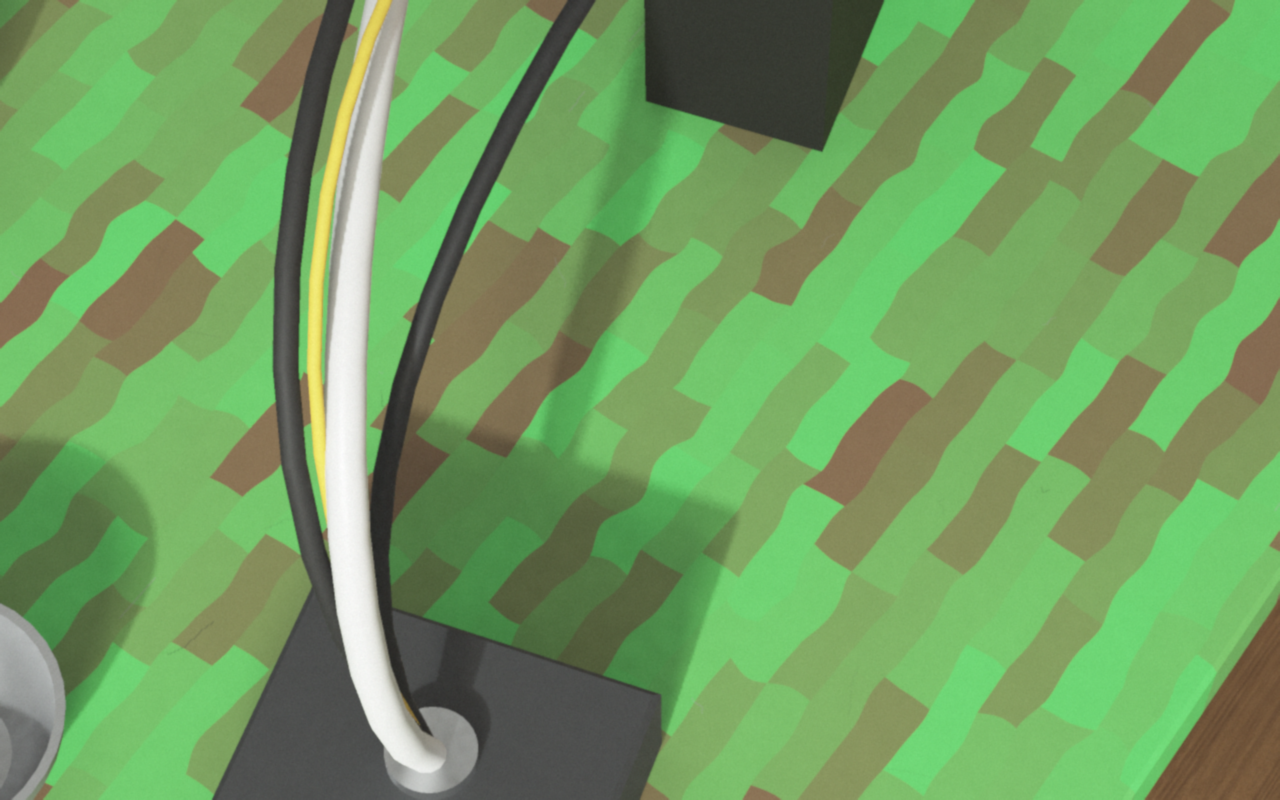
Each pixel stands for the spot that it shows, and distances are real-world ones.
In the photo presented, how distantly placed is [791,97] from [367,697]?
29.7 cm

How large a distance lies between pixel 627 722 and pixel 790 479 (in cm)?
12.0

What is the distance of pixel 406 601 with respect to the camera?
38.25 inches

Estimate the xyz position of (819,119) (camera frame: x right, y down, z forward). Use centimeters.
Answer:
(5.9, -9.3, 104.2)

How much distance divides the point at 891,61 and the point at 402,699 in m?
0.339

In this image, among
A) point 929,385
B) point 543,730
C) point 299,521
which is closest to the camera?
point 299,521

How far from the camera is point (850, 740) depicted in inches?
37.23

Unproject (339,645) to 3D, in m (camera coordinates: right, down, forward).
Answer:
(-0.079, 0.065, 0.833)

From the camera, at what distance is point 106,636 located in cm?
96.6

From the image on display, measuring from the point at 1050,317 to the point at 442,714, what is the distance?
253 millimetres

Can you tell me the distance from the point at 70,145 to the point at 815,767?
1.102 feet

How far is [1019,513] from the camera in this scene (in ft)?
3.234

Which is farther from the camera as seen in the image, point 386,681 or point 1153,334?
point 1153,334

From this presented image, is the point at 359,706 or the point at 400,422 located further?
the point at 359,706

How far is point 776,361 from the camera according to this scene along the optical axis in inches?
39.99

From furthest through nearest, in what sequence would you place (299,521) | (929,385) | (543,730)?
(929,385), (543,730), (299,521)

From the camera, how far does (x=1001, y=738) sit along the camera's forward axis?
0.946 meters

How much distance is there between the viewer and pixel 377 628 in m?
0.817

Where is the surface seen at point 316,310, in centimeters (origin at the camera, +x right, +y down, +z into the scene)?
(-7.9, -2.2, 77.4)

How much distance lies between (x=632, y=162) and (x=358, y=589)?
0.951ft

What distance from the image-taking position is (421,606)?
971 mm

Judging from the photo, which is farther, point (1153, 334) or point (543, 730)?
point (1153, 334)

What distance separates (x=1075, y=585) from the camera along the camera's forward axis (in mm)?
972
